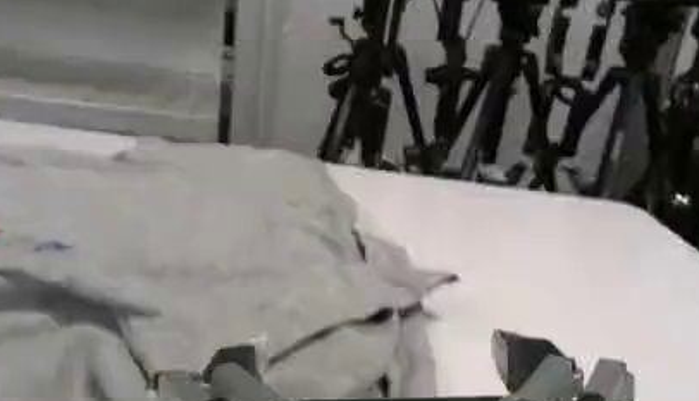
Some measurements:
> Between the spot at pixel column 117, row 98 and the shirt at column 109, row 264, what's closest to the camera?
The shirt at column 109, row 264
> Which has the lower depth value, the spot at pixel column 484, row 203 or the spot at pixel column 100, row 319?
The spot at pixel column 100, row 319
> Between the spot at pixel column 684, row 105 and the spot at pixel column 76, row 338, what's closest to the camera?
The spot at pixel column 76, row 338
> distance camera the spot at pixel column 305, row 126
1.48 metres
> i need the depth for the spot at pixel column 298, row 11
1.43 metres
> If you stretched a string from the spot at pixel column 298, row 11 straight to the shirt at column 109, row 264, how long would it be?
1.20 metres
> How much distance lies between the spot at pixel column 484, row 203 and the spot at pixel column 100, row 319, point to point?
0.37 metres
